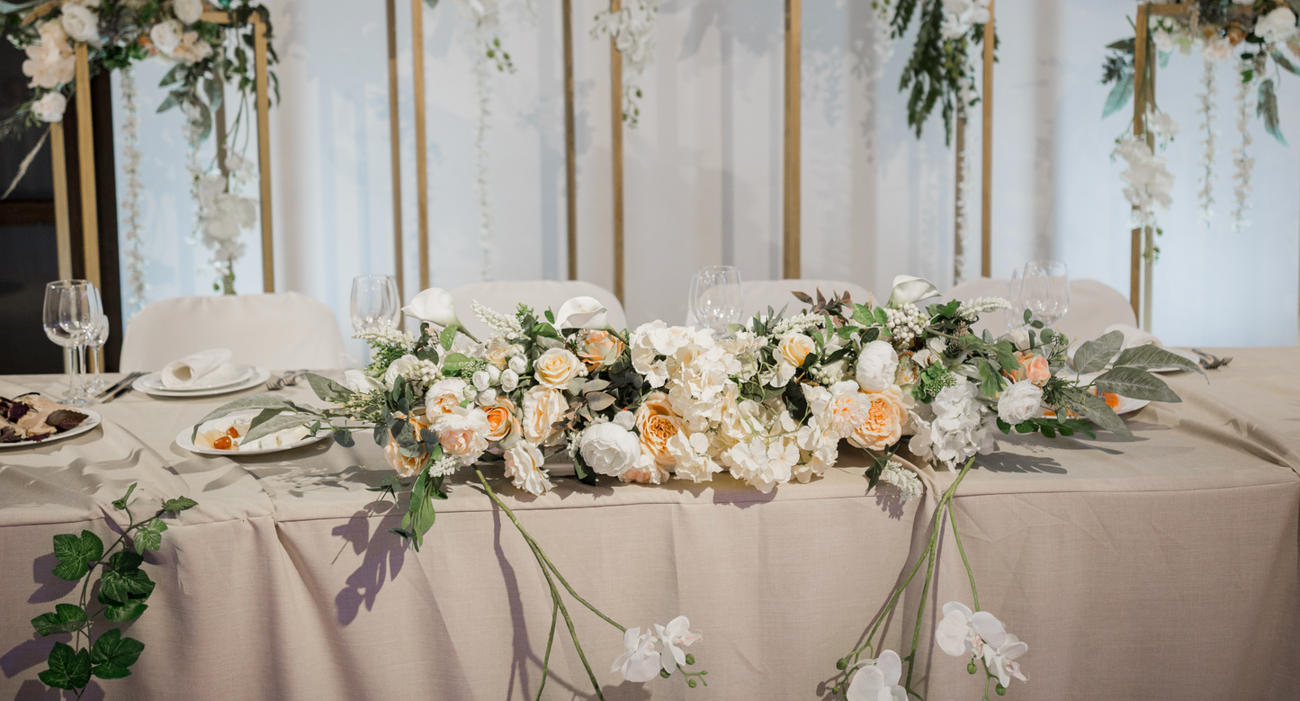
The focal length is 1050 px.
farthest of the stacked plate near (201,388) and the point at (154,574): The stacked plate near (201,388).
viewer distance to the white chair cover near (236,332): 253 cm.
range to the stemmed glass near (73,327): 177 cm.
